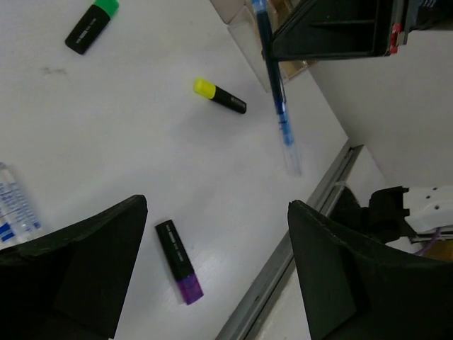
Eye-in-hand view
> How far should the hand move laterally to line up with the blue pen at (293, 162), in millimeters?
Right 138 millimeters.
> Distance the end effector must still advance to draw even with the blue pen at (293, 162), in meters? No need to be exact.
0.29 meters.
